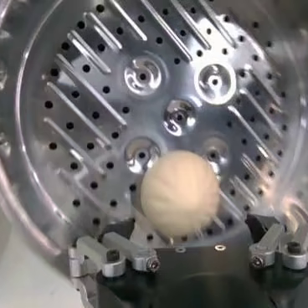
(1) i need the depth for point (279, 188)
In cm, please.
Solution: 28.4 cm
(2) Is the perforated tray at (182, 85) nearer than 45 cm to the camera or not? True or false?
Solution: true
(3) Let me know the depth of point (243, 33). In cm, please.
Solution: 27.9 cm
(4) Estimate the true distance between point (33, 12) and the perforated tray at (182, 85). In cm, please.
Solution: 13.4 cm
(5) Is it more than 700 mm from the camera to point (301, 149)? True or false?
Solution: false
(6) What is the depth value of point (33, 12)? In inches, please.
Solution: 8.2 in
